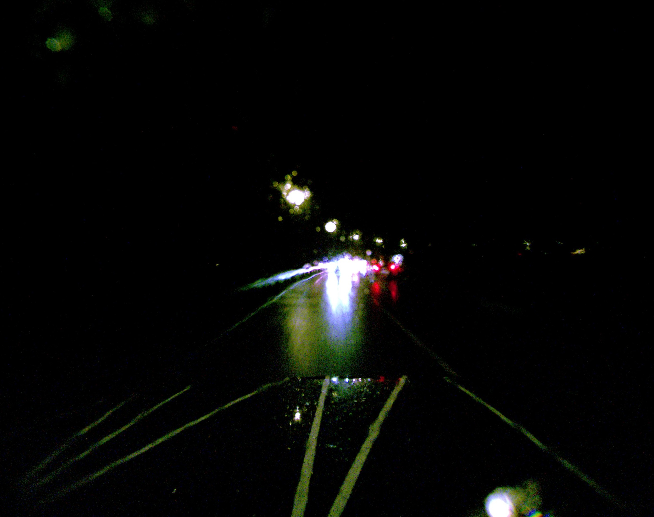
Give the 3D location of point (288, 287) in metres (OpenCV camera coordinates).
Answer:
(-2.36, 1.56, 13.51)

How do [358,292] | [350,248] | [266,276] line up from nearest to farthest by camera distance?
[358,292] < [266,276] < [350,248]

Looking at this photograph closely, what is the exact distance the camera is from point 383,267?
15997mm

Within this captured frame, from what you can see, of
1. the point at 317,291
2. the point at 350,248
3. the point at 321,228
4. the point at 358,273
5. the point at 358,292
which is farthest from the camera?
the point at 350,248

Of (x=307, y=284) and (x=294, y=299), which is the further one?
(x=307, y=284)

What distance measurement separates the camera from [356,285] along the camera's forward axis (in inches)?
539

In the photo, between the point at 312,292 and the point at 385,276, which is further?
the point at 385,276

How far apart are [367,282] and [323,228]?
28894mm

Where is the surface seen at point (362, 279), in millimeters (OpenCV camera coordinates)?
(2707, 1403, 17891)

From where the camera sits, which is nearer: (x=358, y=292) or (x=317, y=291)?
(x=358, y=292)

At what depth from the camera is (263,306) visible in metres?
8.20

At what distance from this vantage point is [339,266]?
91.9 ft

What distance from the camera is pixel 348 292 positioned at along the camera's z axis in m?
11.2

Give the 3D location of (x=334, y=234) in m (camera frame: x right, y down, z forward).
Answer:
(1.15, -5.10, 43.80)

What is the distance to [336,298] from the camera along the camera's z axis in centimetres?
964

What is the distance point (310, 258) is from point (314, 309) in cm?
5096

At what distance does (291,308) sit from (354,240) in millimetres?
60374

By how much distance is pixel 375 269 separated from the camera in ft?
52.8

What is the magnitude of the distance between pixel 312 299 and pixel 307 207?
1192 cm

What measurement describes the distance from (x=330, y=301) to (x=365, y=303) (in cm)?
152

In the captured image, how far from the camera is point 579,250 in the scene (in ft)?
48.4

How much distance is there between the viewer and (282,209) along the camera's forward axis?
1765cm

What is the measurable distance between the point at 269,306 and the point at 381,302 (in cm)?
414
